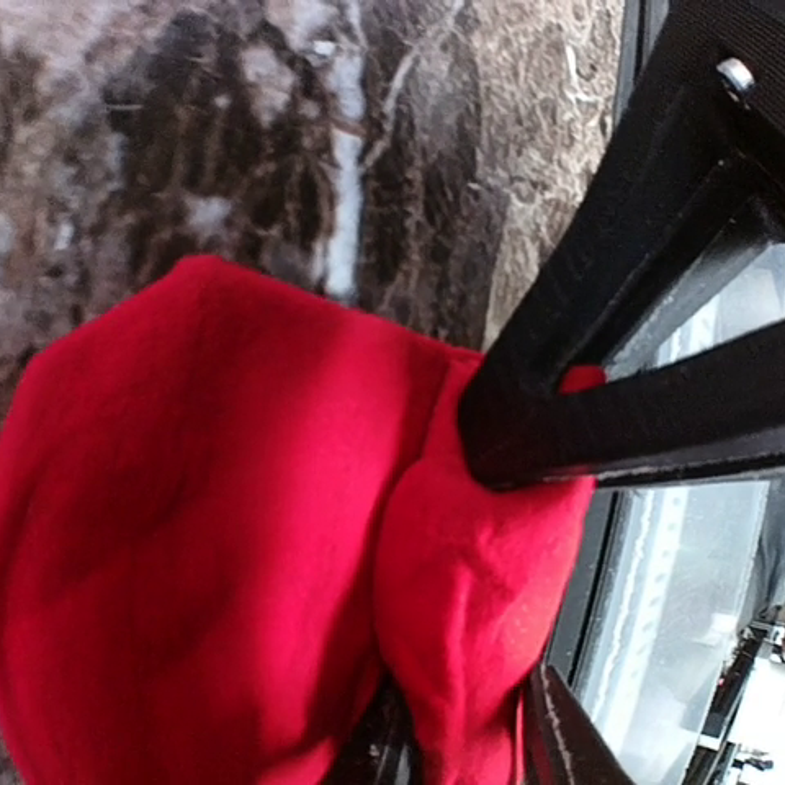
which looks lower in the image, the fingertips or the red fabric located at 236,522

The fingertips are lower in the image.

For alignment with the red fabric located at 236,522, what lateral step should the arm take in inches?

With respect to the gripper tips, the lateral displacement of the red fabric located at 236,522 is 1.1 inches to the left.

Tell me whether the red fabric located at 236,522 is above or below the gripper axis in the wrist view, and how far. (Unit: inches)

The TCP, moving up or down in the tool frame to center on the red fabric located at 236,522, needs to go 1.8 inches up.

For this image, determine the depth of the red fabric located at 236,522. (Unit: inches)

The distance from the camera to the red fabric located at 236,522 is 2.4 inches.

